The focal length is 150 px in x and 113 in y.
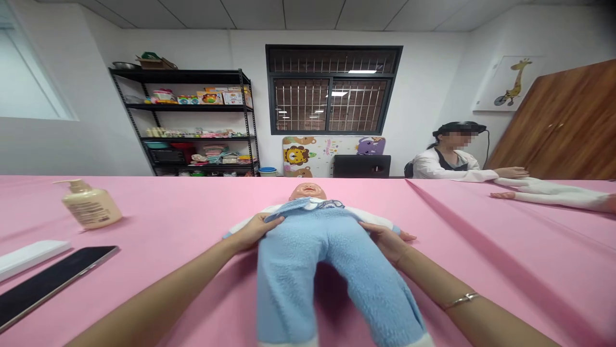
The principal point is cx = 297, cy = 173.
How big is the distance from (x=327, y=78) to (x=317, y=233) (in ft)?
8.30

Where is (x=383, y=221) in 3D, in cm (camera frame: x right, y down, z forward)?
(20.9, 15.6, 37.3)

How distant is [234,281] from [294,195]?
259mm

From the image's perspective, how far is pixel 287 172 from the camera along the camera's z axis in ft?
7.81

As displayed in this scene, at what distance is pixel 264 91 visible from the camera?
2.07 meters

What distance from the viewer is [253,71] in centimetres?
194.2

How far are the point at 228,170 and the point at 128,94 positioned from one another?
168.1cm

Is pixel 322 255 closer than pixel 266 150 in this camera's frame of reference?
Yes

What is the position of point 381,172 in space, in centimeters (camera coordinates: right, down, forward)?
(138.2, -1.6, 253.5)

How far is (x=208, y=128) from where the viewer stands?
218.8 cm

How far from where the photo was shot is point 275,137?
2.23 meters

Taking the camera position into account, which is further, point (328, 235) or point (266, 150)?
point (266, 150)

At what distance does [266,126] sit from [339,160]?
1.30m

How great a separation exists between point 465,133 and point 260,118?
6.921 ft

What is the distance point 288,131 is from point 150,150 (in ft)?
7.20

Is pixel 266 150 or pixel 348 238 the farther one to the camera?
pixel 266 150

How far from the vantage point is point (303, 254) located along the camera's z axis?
0.680 feet

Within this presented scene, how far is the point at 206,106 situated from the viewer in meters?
2.00

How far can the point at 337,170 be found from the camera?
246.5cm

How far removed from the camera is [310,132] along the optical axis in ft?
7.50

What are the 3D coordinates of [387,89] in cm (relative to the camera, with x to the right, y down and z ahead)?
(124.0, -153.1, 213.3)
